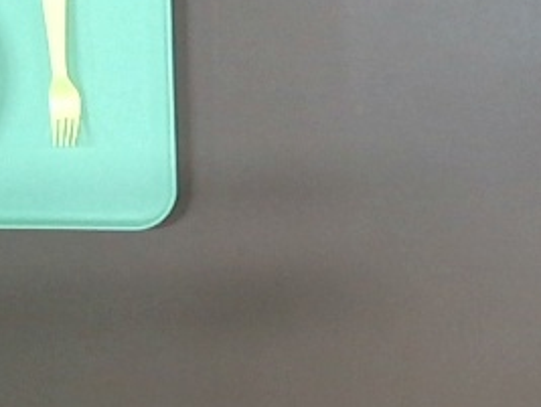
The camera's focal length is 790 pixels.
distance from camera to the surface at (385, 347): 67.0 cm.
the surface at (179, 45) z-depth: 65.7 cm.
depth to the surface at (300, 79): 64.4 cm.
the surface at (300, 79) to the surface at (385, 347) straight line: 23.7 cm.
